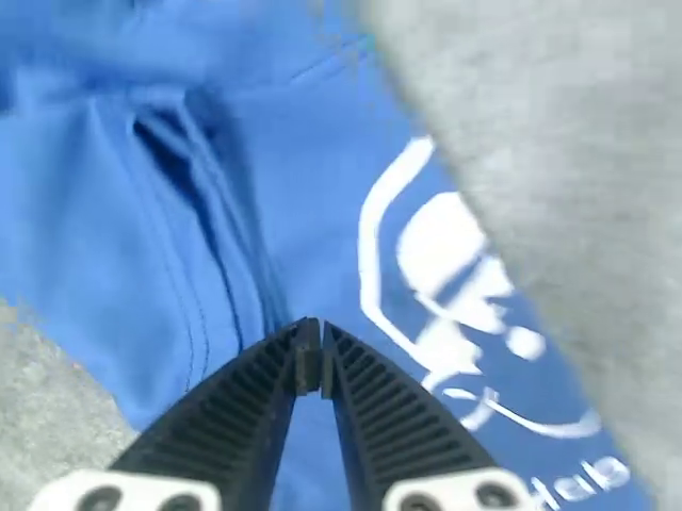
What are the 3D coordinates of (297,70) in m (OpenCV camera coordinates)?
(-0.016, -0.056, 0.145)

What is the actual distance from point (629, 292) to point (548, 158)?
0.062 meters

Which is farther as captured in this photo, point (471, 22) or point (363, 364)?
point (471, 22)

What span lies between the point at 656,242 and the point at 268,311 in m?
0.138

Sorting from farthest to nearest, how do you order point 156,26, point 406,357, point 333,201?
point 406,357 → point 333,201 → point 156,26

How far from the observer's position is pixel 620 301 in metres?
0.178

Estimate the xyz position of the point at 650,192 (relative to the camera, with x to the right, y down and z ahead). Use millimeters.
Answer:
(101, -22, 163)

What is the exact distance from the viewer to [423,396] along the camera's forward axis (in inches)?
3.98

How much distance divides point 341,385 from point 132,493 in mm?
46

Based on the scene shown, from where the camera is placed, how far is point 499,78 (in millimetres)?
147

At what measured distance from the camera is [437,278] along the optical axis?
170mm

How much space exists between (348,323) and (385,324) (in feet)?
0.043

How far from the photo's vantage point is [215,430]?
9.0 centimetres

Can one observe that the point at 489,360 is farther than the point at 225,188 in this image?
Yes

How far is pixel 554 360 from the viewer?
7.28 inches

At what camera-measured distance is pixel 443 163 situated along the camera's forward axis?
156 millimetres

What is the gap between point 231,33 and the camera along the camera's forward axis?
0.139m

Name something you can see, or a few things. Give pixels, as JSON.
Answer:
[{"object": "blue shirt", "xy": [139, 245]}]
